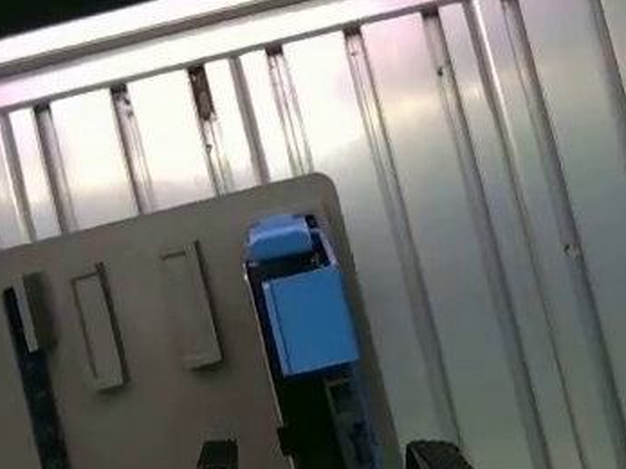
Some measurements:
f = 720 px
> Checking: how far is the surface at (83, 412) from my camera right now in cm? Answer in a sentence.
The surface at (83, 412) sits about 34.2 cm away.
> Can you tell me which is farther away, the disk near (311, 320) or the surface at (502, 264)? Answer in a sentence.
I'd go with the surface at (502, 264).
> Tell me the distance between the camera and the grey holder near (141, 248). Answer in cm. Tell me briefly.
Roughly 34.2 cm from the viewpoint.
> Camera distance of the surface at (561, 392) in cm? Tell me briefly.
35.7 cm or so.
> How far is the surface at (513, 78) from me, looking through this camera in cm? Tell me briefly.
Maybe 35.4 cm.
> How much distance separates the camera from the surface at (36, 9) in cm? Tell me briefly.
Roughly 117.7 cm from the viewpoint.
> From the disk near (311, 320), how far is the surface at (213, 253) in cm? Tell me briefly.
15.6 cm or so.
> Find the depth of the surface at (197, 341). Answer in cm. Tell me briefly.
Close to 33.5 cm.
